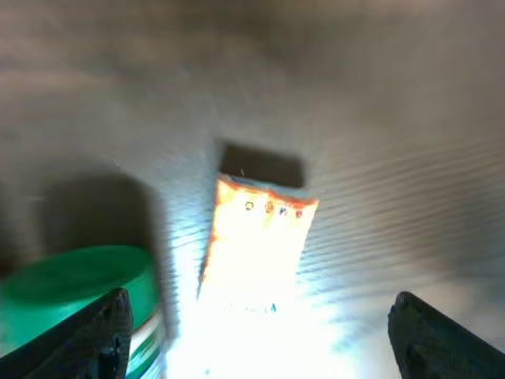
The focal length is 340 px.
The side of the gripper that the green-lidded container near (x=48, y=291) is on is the left.
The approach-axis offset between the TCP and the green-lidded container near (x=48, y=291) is 1.5 inches.
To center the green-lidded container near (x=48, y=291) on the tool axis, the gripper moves 3.5 inches left and 1.1 inches down.
